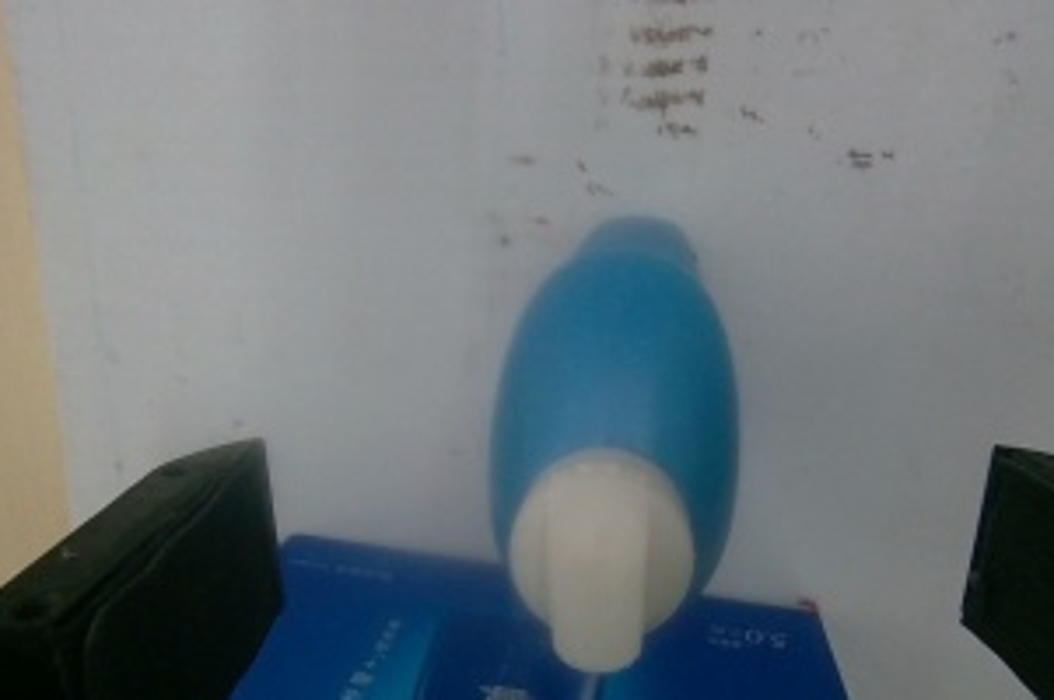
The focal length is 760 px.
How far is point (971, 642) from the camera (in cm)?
33.1
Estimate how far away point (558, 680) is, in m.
0.274
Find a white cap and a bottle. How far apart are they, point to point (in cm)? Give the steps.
White cap: at (600, 533), depth ≈ 12.3 cm
Bottle: at (618, 400), depth ≈ 13.9 cm
Gap across the image ≈ 2.2 cm
Depth gap = 13.9 - 12.3 = 1.6 cm
Total distance = √(gap across the image² + depth gap²) = √(2.2² + 1.6²) = 2.7 cm
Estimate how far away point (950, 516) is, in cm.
31.5
